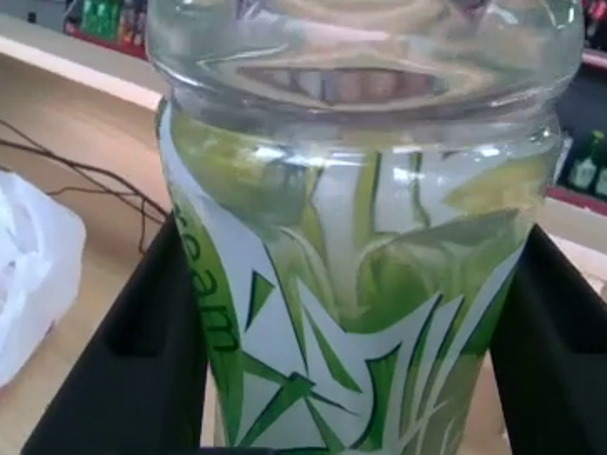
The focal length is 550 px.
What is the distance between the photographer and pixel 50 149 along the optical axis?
749 millimetres

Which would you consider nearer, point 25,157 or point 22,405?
point 22,405

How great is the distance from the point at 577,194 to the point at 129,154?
1.426 m

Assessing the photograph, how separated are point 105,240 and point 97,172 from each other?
0.153 meters

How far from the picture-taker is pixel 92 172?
70.8cm

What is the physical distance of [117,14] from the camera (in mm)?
1948

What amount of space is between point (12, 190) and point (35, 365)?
0.162 m

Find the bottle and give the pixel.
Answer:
[361, 197]

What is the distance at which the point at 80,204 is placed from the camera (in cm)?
65.3

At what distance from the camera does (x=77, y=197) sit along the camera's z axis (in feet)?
2.179

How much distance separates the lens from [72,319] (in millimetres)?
461

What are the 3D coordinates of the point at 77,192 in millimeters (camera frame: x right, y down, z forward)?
(-280, -44, 677)

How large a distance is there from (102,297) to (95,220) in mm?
150

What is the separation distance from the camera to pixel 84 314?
0.472m

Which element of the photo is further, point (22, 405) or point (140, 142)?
point (140, 142)

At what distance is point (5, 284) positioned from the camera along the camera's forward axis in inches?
16.09

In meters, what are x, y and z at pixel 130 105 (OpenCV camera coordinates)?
(-0.211, -0.149, 0.665)
